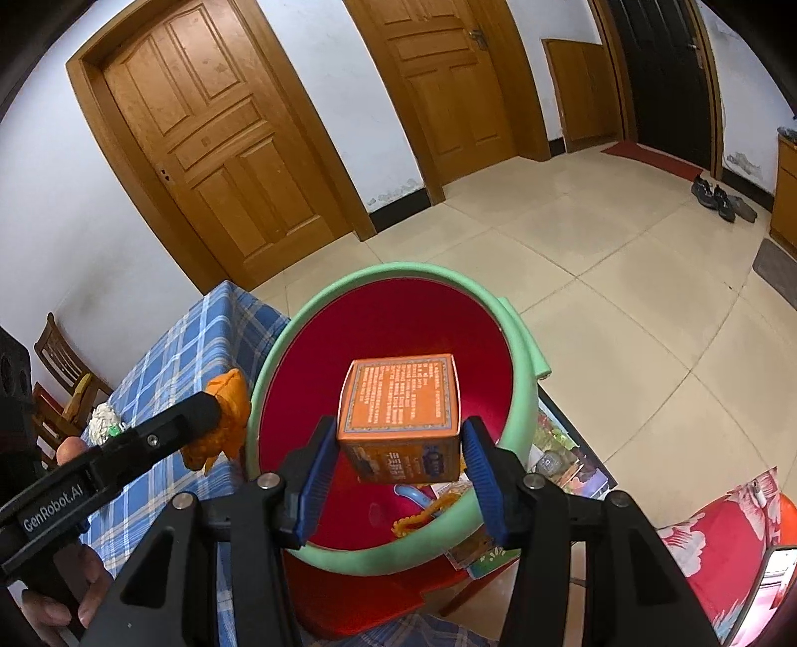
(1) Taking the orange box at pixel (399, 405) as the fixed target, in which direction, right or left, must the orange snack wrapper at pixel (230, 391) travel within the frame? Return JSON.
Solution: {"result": "right"}
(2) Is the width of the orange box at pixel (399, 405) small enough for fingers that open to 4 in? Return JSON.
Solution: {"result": true}
